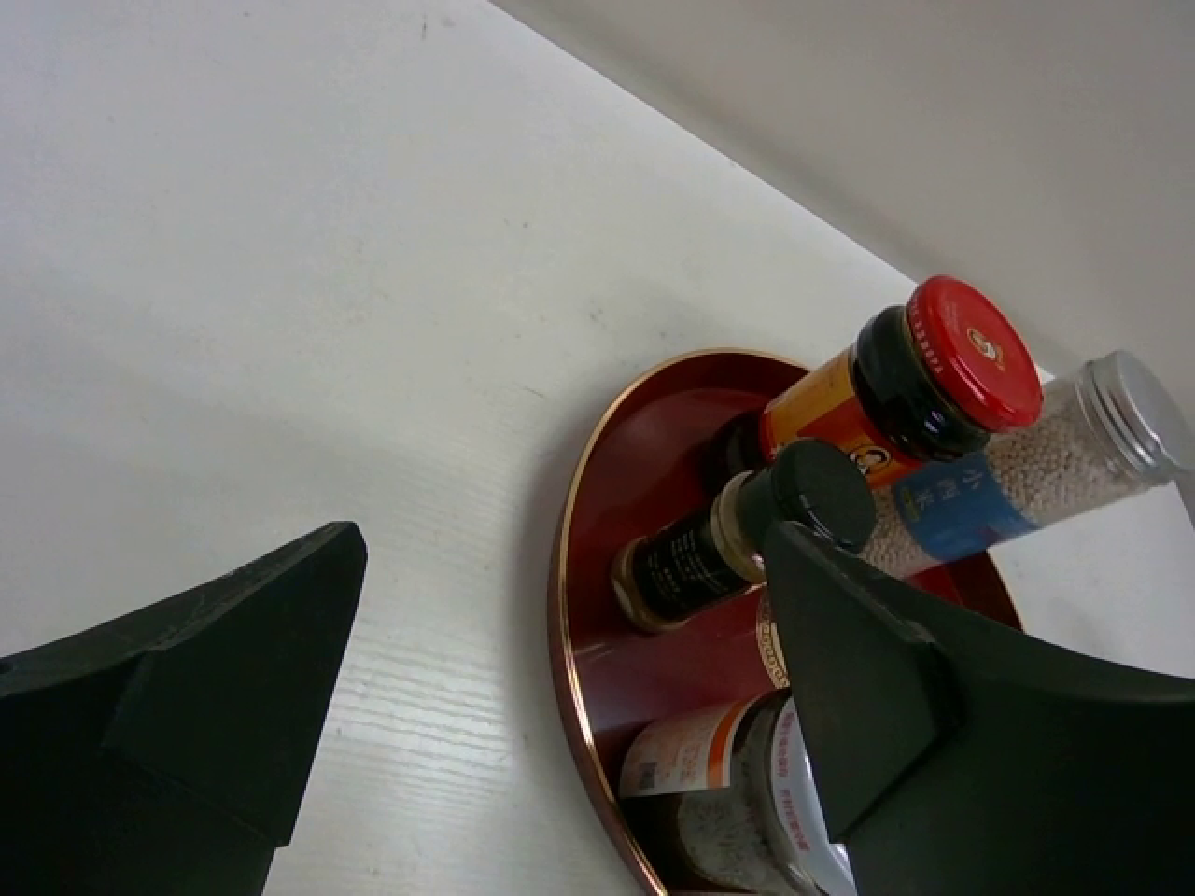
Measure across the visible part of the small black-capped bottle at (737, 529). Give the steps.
Actual size ≈ 3.4 cm
Edges: (721, 489), (759, 582)
Apparent size = √((759 − 721)² + (582 − 489)²) = 100 px
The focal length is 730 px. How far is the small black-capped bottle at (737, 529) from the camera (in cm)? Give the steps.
Depth = focal length × actual size ÷ apparent size = 730 × 3.4 ÷ 100 = 24.8 cm
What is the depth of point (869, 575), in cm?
10.8
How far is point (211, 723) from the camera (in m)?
0.09
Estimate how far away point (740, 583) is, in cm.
25.4
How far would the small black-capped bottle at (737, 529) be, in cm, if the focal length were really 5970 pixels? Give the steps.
Depth = focal length × actual size ÷ apparent size = 5970 × 3.4 ÷ 100 = 203.0 cm
